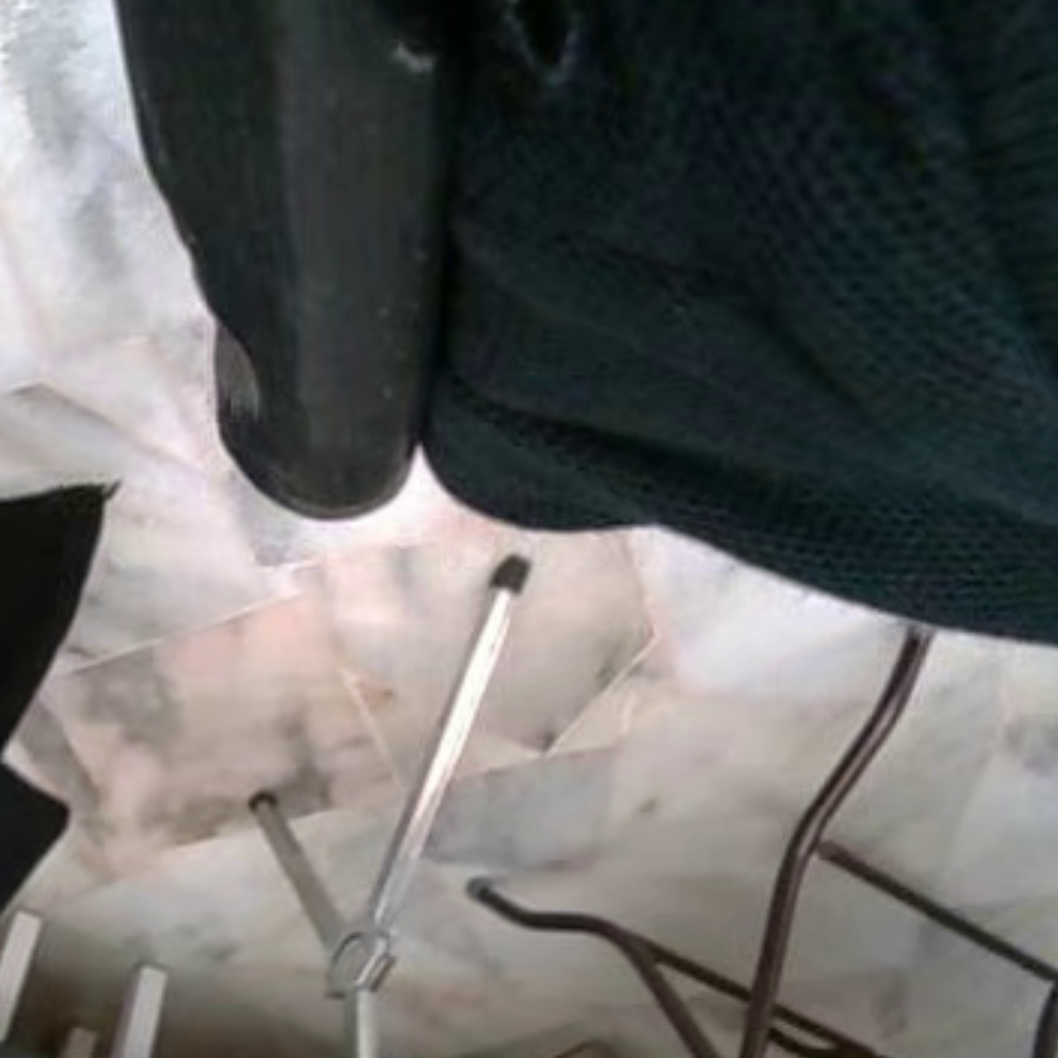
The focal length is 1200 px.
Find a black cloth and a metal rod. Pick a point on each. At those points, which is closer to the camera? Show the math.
Black cloth: at (879, 220), depth ≈ 6.2 cm
Metal rod: at (460, 714), depth ≈ 102.9 cm
Comparison: 6.2 < 102.9
Closer: black cloth
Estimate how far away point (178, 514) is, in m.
1.051
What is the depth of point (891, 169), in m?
0.061
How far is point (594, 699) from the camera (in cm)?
116.5
